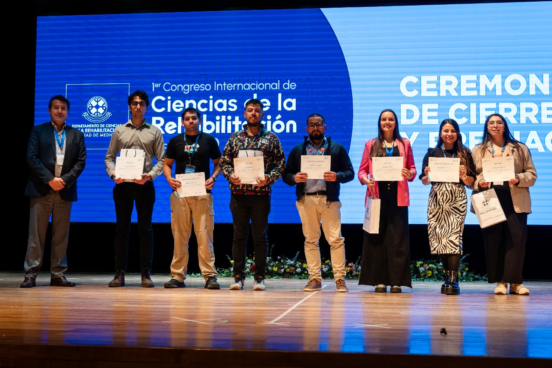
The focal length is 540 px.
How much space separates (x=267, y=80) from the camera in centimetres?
609

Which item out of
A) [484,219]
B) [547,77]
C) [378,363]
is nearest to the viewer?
[378,363]

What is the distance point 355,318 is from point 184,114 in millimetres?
2604

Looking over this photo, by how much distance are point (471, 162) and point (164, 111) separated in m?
3.44

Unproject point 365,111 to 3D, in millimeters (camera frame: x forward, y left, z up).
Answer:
(5984, -994, 805)

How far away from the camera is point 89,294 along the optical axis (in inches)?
159

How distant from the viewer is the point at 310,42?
6.04 metres

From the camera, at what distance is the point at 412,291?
4625 millimetres

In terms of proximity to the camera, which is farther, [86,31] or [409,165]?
[86,31]

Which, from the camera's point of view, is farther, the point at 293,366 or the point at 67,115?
the point at 67,115

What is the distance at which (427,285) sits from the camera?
545 centimetres

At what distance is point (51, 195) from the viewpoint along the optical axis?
15.8 feet

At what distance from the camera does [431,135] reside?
19.1 ft

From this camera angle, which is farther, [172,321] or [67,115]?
[67,115]

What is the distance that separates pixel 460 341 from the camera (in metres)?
2.26

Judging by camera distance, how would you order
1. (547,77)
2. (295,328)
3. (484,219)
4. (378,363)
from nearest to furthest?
(378,363)
(295,328)
(484,219)
(547,77)

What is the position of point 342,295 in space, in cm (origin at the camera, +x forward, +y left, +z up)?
(416, -51, -86)

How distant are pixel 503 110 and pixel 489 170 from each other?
161cm

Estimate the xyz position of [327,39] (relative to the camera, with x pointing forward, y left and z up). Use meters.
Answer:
(6.02, -0.58, 1.62)

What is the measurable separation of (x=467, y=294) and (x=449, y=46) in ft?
9.26

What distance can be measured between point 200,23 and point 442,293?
157 inches

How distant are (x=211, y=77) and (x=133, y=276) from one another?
2.42 meters

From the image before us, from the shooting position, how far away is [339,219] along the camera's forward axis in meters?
4.59
